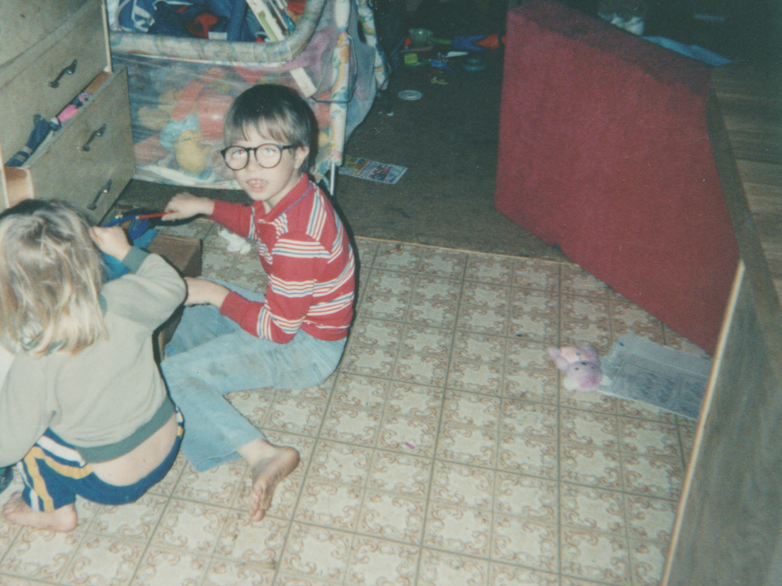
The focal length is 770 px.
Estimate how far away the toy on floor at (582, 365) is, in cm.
207.2
